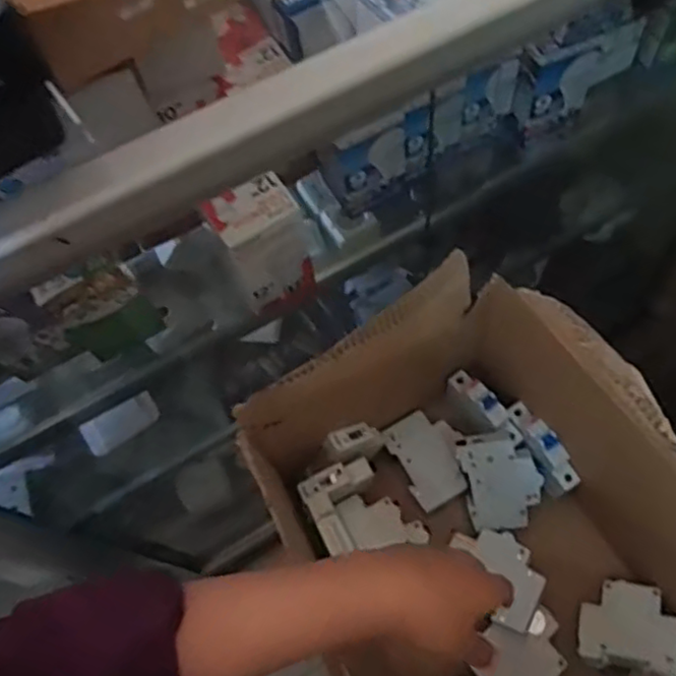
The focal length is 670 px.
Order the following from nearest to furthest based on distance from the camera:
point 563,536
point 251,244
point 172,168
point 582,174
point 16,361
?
point 172,168 < point 251,244 < point 16,361 < point 563,536 < point 582,174

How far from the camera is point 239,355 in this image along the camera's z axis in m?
0.91

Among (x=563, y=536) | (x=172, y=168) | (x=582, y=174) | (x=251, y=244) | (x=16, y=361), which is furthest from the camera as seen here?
(x=582, y=174)

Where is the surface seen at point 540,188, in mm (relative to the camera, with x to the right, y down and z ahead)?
(327, -242, 1045)

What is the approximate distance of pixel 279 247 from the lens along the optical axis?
0.51m

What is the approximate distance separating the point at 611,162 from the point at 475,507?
0.62m

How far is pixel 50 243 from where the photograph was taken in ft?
1.18

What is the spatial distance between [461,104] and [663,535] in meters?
0.41

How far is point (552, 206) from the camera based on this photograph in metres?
1.06

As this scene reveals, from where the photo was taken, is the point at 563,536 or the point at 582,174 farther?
the point at 582,174

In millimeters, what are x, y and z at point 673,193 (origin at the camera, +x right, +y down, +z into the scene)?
(485, -209, 925)

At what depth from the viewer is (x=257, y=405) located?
486mm

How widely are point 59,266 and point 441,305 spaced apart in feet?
0.92

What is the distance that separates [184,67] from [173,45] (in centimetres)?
2.3

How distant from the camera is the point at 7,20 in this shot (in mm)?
289

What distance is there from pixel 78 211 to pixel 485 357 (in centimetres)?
39.9

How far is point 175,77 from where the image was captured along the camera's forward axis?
1.565 ft

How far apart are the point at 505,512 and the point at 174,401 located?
19.10 inches

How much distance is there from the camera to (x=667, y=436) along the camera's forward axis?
423mm

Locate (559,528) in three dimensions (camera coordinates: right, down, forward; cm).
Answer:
(20.3, 17.2, 61.8)

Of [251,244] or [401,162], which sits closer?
[251,244]

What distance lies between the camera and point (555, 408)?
604 mm

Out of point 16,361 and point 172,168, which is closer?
point 172,168
